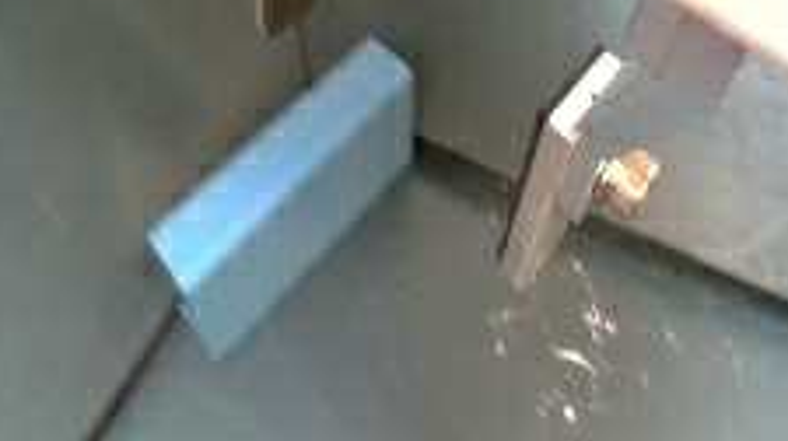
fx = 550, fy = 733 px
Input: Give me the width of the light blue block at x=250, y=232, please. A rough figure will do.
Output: It's about 0.04 m across.
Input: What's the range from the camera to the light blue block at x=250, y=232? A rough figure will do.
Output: 0.17 m.
